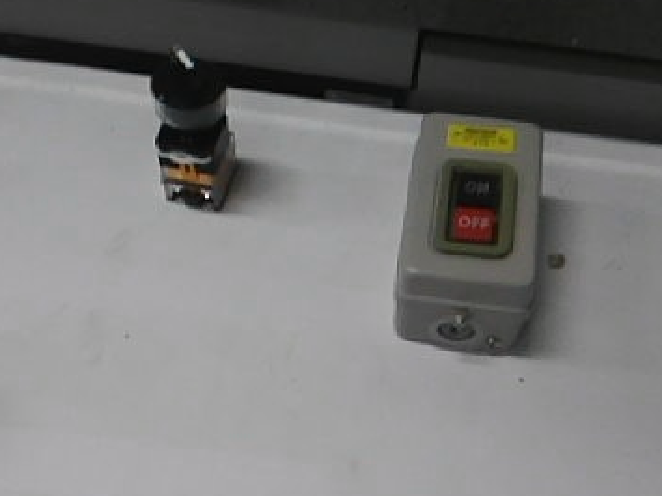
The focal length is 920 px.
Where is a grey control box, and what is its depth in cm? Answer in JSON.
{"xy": [468, 237], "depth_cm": 39.1}
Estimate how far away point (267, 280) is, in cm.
44.4
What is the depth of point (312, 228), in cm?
46.3
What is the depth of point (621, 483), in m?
0.386
